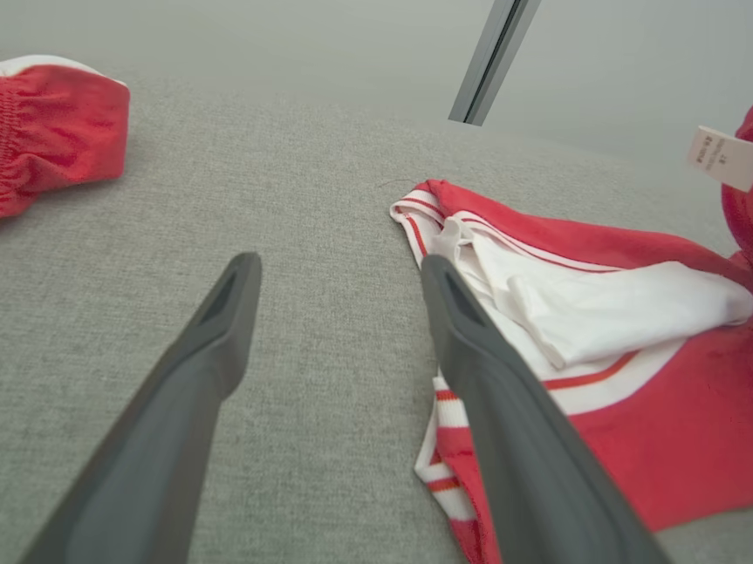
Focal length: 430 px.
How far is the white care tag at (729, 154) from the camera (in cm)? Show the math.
True size ≈ 2.3 cm
Edges: (721, 183), (735, 137)
Size in the image = √((735 − 721)² + (183 − 137)²) = 48 px
Distance = focal length × true size / size in the image = 430 × 2.3 / 48 = 20.6 cm
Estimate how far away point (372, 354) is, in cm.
17.7
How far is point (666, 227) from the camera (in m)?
0.322
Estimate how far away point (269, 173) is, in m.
0.257
